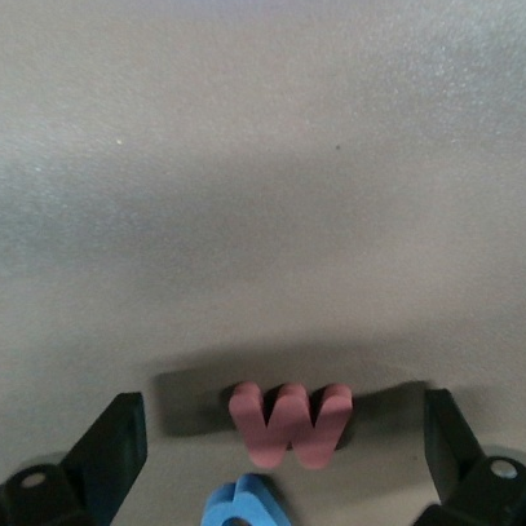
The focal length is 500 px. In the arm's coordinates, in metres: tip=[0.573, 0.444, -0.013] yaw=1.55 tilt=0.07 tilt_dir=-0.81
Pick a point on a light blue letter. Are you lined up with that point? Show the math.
Light blue letter: at (248, 503)
Spot straight below the gripper: (285, 399)
Gap right in the picture ≈ -0.010 m
Gap up in the picture ≈ -0.026 m
Picture right, in the arm's axes = (cos(yaw), sin(yaw)) = (cos(1.55), sin(1.55)) = (0.021, 1.000)
Picture up, in the arm's axes = (-sin(yaw), cos(yaw)) = (-1.000, 0.021)
Move = gap right × picture right + gap up × picture up = -0.010 × (0.021, 1.000) + (-0.026) × (-1.000, 0.021) = (0.026, -0.011) m
Goal = tip + move = (0.573, 0.444) + (0.026, -0.011) = (0.599, 0.433) m
Distance to move = √(0.026² + (-0.011)²) = 0.028 m
Lined up (within 0.02 m)? 0.028 ≥ 0.02, so no
